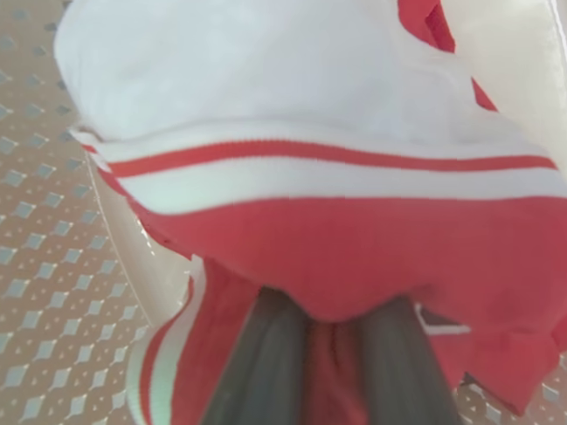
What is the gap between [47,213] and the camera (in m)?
0.168

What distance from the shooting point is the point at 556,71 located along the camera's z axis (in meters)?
0.205

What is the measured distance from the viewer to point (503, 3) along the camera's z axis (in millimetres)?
195

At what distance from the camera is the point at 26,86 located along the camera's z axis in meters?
0.153

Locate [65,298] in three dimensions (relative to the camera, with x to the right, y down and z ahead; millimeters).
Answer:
(-80, 32, 171)

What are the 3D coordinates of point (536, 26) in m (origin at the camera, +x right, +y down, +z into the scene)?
(0.129, -0.096, 0.199)

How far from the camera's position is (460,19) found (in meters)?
0.199

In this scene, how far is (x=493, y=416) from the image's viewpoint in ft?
0.590

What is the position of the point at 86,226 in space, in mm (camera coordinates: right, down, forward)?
(-80, 6, 187)

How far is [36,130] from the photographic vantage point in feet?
0.525

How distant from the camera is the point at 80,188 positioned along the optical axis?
18.4 cm

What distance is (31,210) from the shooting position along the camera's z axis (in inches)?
6.32
